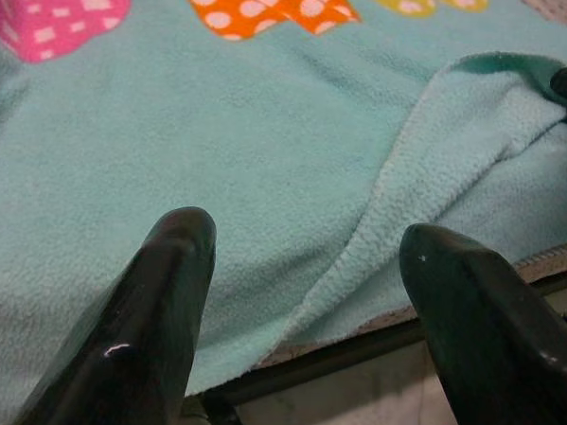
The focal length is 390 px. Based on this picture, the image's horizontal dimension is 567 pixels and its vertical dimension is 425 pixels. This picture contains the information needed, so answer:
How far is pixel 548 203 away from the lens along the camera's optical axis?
23.9 cm

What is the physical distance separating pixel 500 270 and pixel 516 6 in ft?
1.325

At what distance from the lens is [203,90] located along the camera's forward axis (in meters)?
0.235

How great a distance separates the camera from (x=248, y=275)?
7.00 inches

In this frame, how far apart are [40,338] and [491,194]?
0.784 ft

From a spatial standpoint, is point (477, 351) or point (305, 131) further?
point (305, 131)

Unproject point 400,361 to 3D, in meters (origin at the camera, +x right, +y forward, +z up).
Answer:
(0.186, 0.608, -0.236)

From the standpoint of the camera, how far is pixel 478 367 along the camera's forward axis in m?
0.069

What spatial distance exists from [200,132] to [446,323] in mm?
170

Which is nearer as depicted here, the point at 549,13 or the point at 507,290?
the point at 507,290

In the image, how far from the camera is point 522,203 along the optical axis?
229 millimetres

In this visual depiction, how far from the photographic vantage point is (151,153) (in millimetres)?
201

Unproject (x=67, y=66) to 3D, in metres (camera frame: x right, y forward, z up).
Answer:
(-0.131, 0.231, 0.089)

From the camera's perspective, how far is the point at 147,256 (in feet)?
0.248

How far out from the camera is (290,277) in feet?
0.611

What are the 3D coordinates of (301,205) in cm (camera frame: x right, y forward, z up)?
(0.9, 19.3, 0.3)

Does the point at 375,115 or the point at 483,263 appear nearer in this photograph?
the point at 483,263

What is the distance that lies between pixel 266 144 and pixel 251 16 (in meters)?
0.133

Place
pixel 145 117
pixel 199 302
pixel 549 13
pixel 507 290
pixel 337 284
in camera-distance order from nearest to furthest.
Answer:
pixel 507 290
pixel 199 302
pixel 337 284
pixel 145 117
pixel 549 13

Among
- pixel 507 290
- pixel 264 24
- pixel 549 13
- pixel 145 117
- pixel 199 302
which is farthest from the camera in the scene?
pixel 549 13

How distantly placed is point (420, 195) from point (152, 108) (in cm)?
15.7

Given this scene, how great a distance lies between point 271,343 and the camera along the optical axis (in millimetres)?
189

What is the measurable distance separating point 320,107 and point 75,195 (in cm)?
14.7
